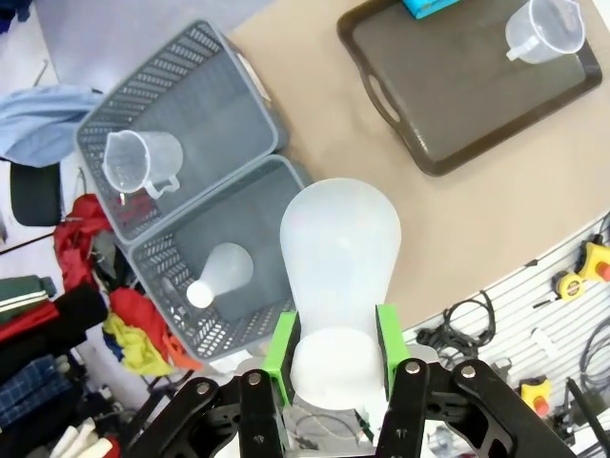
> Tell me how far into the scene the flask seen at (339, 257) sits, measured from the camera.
17.8 cm
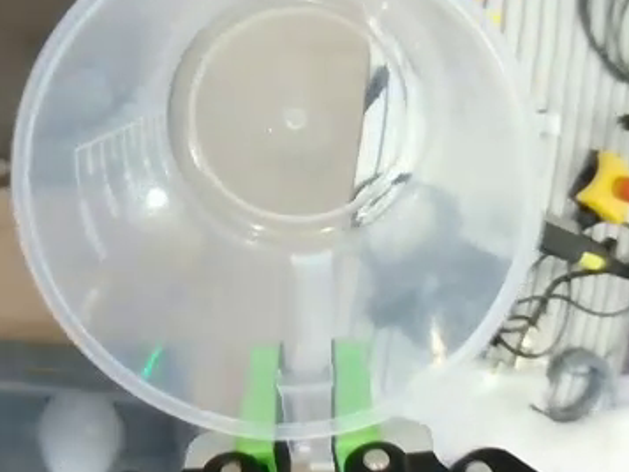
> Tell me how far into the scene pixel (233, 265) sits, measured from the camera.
17.9 cm
